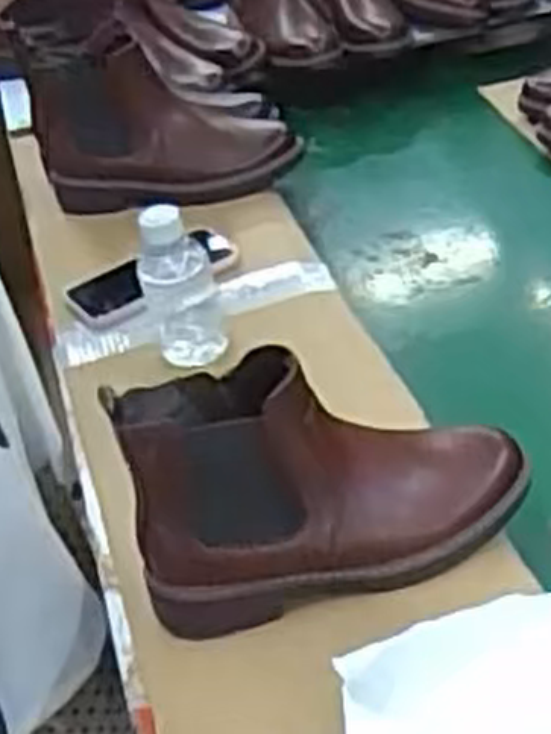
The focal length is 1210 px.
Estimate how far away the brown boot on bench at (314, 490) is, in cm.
77.3
